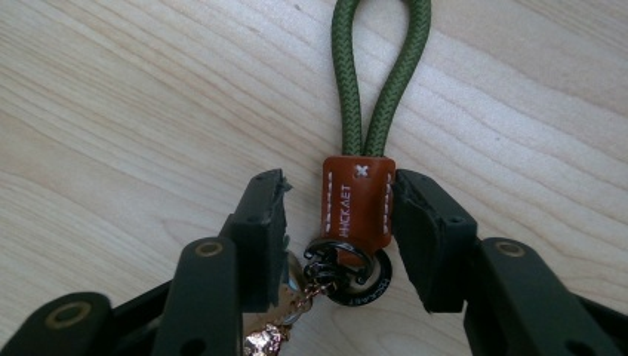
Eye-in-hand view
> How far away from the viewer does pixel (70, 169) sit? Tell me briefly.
Roughly 12.6 centimeters from the viewpoint.
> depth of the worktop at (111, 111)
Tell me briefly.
About 12.2 centimeters from the camera.
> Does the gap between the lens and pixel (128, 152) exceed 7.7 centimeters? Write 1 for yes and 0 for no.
1
